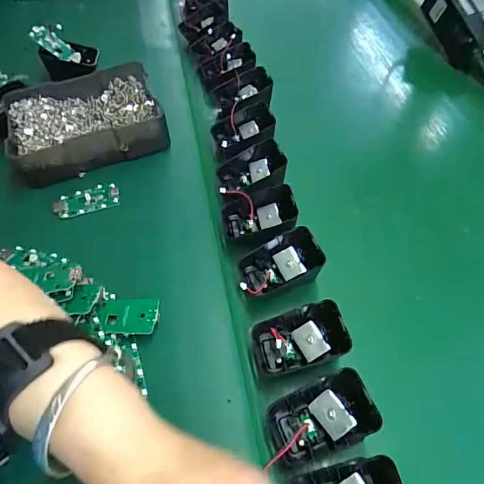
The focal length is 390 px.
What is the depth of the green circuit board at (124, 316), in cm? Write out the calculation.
Opposite edges: (97, 316), (159, 316)
Physical size ≈ 5.1 cm
Size in pixels = 159 − 97 = 62 px
Distance = focal length × physical size ÷ size in pixels = 390 × 5.1 ÷ 62 = 32.1 cm
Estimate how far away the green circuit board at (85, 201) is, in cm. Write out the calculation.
Opposite edges: (52, 210), (119, 192)
Physical size ≈ 7.2 cm
Size in pixels = √((119 − 52)² + (210 − 192)²) = 69 px
Distance = focal length × physical size ÷ size in pixels = 390 × 7.2 ÷ 69 = 40.7 cm
